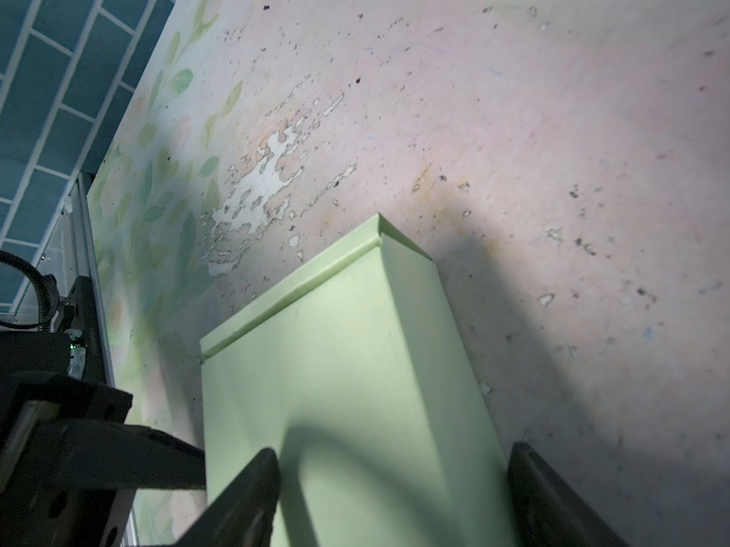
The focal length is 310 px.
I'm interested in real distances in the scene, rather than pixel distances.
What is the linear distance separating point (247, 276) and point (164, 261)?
123mm

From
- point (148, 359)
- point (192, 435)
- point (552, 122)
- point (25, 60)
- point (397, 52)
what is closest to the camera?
point (552, 122)

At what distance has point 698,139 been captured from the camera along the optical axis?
0.278 ft

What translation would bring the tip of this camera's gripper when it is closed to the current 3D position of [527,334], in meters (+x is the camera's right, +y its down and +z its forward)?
(0.049, -0.035, 0.009)

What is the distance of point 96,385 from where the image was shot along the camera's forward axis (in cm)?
16.0

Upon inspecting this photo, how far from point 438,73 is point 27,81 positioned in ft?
1.771

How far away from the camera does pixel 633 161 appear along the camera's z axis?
0.305 feet

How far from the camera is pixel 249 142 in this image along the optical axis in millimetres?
233

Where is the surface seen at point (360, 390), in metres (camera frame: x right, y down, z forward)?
(-0.001, 0.029, 0.081)

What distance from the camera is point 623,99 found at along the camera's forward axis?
3.86 inches

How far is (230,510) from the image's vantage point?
0.069 metres

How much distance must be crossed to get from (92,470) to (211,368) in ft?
0.174

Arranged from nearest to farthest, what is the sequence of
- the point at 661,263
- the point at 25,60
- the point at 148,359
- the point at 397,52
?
1. the point at 661,263
2. the point at 397,52
3. the point at 148,359
4. the point at 25,60

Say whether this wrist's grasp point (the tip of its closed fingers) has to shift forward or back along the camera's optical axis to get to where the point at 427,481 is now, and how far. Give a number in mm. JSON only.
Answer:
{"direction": "back", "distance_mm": 25}

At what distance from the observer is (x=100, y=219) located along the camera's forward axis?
0.405m

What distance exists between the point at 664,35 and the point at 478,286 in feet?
0.313

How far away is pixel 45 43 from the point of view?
413mm

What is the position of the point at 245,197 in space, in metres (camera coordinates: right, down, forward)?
(-0.081, -0.048, 0.223)

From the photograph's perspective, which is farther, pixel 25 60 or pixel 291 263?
pixel 25 60

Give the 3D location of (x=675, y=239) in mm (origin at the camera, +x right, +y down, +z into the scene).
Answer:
(91, -10, 83)

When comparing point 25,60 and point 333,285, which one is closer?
point 333,285

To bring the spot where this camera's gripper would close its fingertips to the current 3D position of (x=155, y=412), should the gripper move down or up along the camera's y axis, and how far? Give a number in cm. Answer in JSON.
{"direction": "down", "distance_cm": 4.3}

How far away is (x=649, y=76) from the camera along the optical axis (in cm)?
9.5

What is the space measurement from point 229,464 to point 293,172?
0.484 feet

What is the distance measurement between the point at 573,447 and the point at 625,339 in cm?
3.4

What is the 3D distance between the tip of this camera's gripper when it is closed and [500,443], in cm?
4.0

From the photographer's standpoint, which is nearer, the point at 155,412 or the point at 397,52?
the point at 397,52
